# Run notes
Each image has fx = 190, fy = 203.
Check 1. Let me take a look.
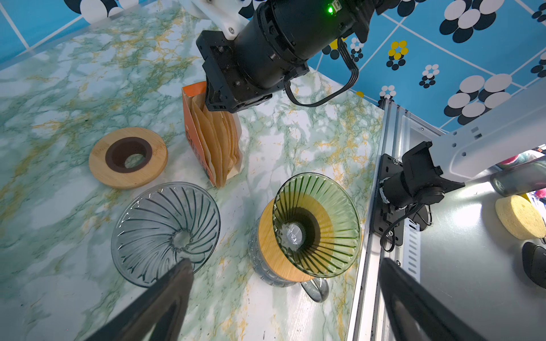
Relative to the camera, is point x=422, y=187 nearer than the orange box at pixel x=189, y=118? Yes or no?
no
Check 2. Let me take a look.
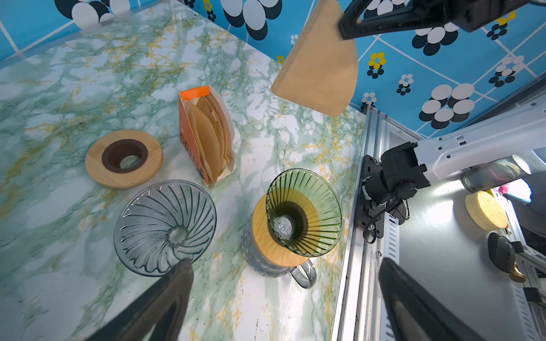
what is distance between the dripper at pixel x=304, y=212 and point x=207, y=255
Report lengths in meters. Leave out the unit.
0.175
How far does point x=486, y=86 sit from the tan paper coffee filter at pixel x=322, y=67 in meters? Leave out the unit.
0.598
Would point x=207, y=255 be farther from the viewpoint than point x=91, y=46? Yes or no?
no
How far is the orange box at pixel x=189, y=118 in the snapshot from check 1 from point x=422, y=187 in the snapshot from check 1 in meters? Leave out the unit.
0.394
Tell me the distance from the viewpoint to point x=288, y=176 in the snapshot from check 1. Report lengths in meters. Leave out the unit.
0.391
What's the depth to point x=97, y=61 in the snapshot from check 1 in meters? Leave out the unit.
0.384
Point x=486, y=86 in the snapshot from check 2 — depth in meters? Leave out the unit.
0.506
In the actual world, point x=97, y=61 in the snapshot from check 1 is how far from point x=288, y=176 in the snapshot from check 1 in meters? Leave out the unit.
0.444
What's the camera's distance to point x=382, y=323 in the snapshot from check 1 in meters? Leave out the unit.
0.317
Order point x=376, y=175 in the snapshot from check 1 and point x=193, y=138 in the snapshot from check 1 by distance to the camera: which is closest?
point x=193, y=138 in the snapshot from check 1
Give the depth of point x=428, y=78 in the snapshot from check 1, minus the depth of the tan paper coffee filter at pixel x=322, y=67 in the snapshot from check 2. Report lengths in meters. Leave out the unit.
0.337
